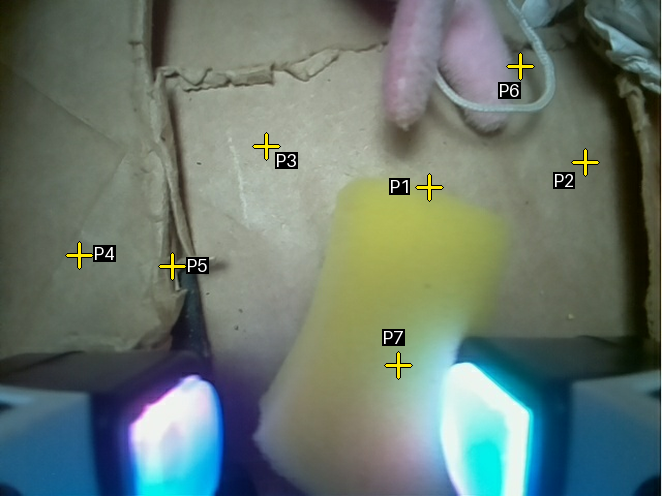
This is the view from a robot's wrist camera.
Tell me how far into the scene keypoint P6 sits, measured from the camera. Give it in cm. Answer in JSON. {"estimate_cm": 7}
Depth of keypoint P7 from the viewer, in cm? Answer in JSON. {"estimate_cm": 7}
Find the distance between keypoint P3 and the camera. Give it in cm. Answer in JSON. {"estimate_cm": 8}
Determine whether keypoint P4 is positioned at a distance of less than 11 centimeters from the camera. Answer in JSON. {"estimate": true}
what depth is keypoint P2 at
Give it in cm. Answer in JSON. {"estimate_cm": 7}
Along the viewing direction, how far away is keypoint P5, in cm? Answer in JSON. {"estimate_cm": 8}
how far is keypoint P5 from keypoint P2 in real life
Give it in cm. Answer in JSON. {"estimate_cm": 10}
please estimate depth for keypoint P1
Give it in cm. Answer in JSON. {"estimate_cm": 8}
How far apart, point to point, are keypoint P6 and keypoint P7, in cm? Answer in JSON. {"estimate_cm": 7}
